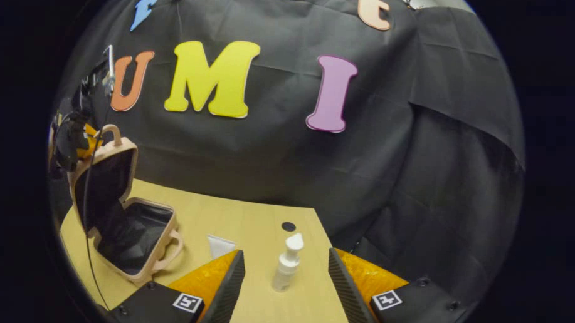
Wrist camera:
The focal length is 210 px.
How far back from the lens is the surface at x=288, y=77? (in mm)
630 millimetres.
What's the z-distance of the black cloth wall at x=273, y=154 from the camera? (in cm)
72.1 centimetres.
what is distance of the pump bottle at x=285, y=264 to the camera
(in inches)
14.1 inches.
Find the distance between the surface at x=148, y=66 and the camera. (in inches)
22.8 inches.
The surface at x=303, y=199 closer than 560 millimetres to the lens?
No.
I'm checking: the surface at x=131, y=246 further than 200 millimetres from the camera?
Yes.
